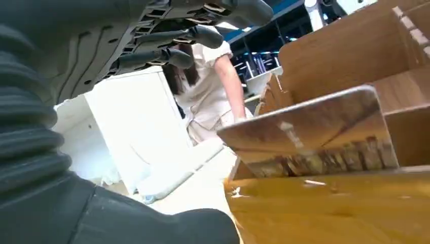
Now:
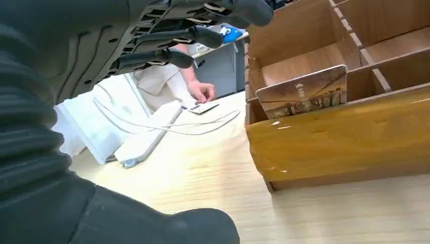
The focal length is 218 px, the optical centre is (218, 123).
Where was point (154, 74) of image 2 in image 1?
[210, 109]
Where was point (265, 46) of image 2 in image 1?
[302, 76]
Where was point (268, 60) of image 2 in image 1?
[306, 94]
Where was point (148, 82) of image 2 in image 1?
[203, 116]
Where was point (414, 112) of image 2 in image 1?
out of view
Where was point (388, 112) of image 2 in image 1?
out of view
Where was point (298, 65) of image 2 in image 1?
hidden
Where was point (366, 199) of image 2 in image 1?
out of view
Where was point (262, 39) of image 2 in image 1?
[298, 68]
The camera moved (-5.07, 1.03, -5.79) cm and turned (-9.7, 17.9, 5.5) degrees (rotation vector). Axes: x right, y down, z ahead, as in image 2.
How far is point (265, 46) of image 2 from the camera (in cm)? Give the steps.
Same point in image 1: (302, 76)
Lens distortion: small
Corrected for the turn = (302, 76) rotated by (9.7, -17.9, -5.5) degrees = (226, 35)
Shift in x = 226 - 265 = -39 px
Pixels from centre = 226 - 218 = 8 px
Depth = (focal length · move right - pixels from centre · move ahead) / shift = (218 · (-5.07) - 8 · (-5.79)) / (-39) = (-1105.26 - (-46.32)) / (-39) = -1058.94 / (-39) = 27.2 cm
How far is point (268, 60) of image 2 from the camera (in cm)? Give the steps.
Same point in image 1: (306, 94)
Lens distortion: small
Corrected for the turn = (306, 94) rotated by (9.7, -17.9, -5.5) degrees = (231, 53)
Shift in x = 231 - 268 = -37 px
Pixels from centre = 231 - 218 = 13 px
Depth = (focal length · move right - pixels from centre · move ahead) / shift = (218 · (-5.07) - 13 · (-5.79)) / (-37) = (-1105.26 - (-75.27)) / (-37) = -1029.99 / (-37) = 27.8 cm
